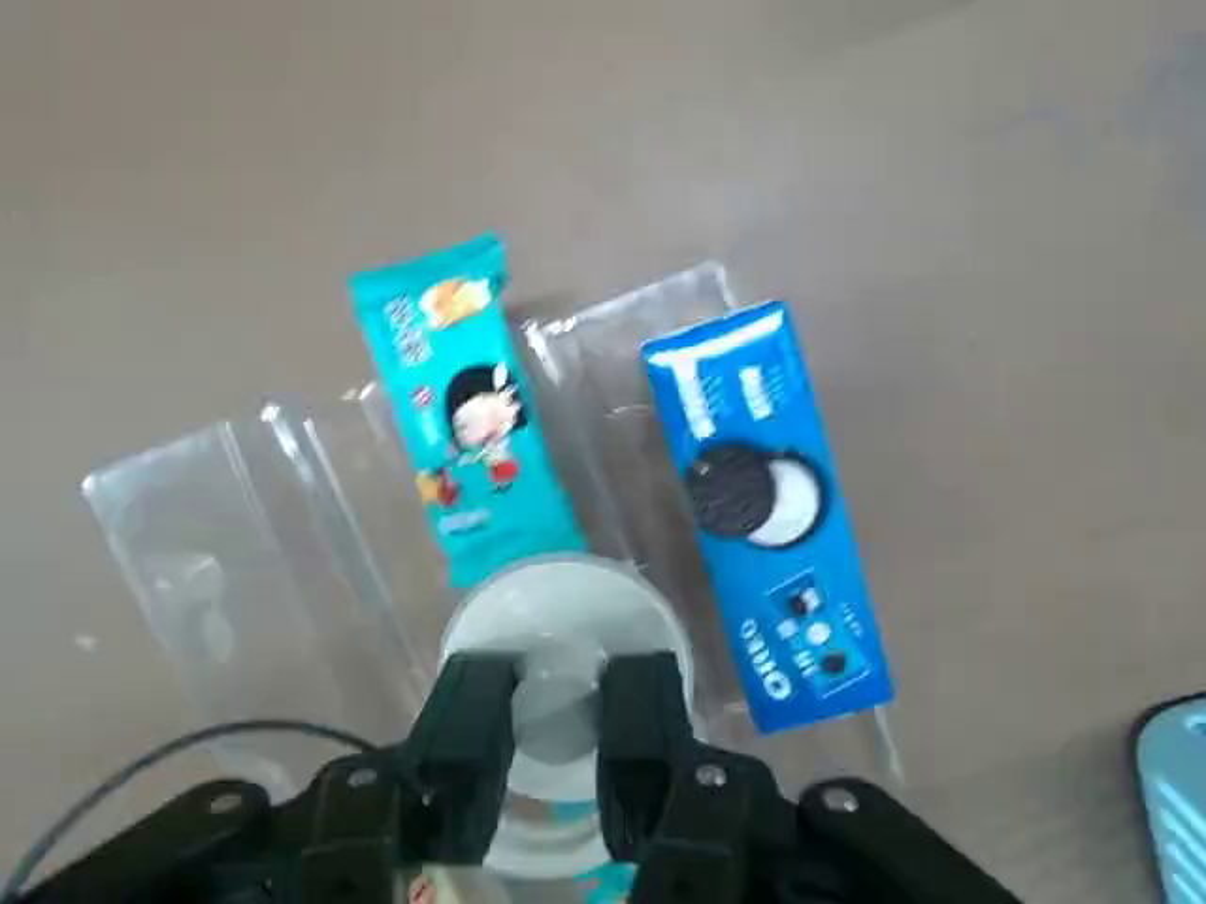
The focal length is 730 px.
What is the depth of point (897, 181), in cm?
35.6
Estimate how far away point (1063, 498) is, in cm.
37.6
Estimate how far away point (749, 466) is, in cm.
29.5
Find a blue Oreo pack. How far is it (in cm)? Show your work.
Pixel: (735, 400)
Opposite edges: (712, 322), (828, 716)
Apparent span = sqrt((828 - 712)**2 + (716 - 322)**2) = 411 px
Physical span ~ 17.3 cm
Distance from the camera = focal length * physical span / apparent span = 730 * 17.3 / 411 = 30.7 cm
